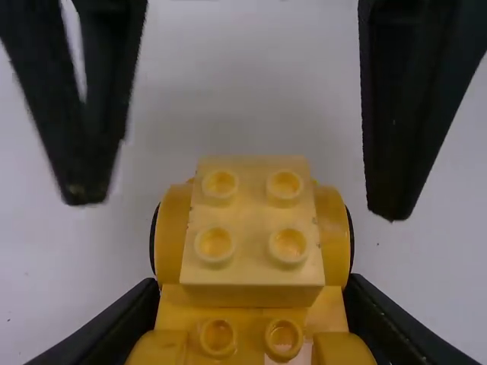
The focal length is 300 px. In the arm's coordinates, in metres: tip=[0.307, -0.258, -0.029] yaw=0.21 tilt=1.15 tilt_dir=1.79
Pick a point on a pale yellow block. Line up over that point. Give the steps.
Pale yellow block: at (251, 239)
Going straight down, the gripper lands at: (251, 293)
Error right in the picture ≈ 0.001 m
Error up in the picture ≈ 0.000 m
Picture right, in the arm's axes = (cos(yaw), sin(yaw)) = (cos(0.21), sin(0.21)) = (0.978, 0.208)
Picture up, in the arm's axes = (-sin(yaw), cos(yaw)) = (-0.208, 0.978)
Move = error right × picture right + error up × picture up = 0.001 × (0.978, 0.208) + 0.000 × (-0.208, 0.978) = (0.001, 0.000) m
Goal = tip + move = (0.307, -0.258) + (0.001, 0.000) = (0.308, -0.258) m
Length of the move = √(0.001² + 0.000²) = 0.001 m
Lined up before moving (within 0.02 m)? 0.001 < 0.02, so yes
